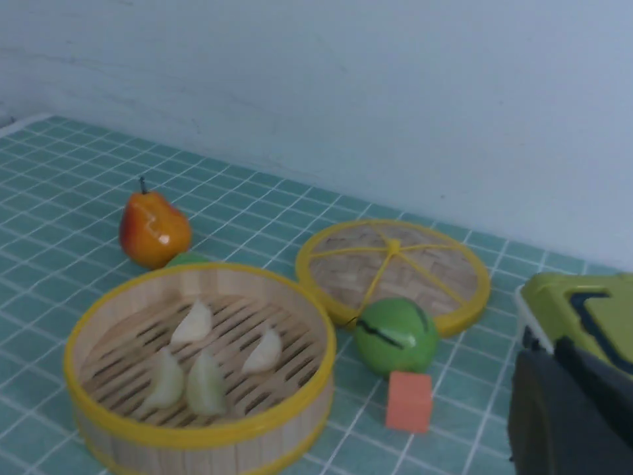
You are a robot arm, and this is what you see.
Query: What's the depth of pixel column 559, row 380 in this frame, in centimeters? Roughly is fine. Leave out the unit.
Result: 10
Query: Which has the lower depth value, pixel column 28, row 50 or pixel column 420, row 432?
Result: pixel column 420, row 432
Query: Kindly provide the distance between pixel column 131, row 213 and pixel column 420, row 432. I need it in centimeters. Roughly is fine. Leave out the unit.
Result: 40
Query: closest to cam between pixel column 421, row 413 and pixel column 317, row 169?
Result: pixel column 421, row 413
